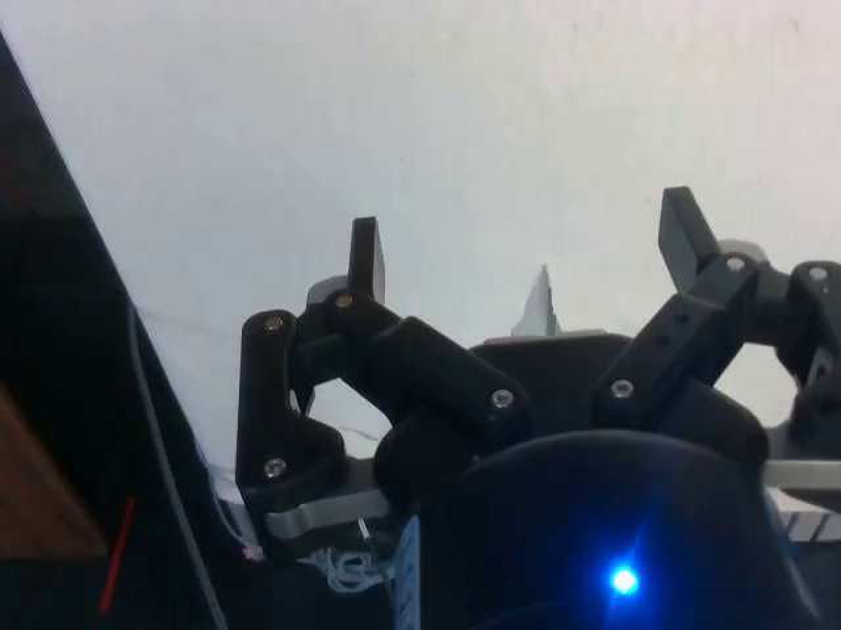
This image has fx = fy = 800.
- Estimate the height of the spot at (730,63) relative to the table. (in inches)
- It's 0.0 inches up.
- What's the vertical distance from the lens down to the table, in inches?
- The camera is at 20.1 inches.
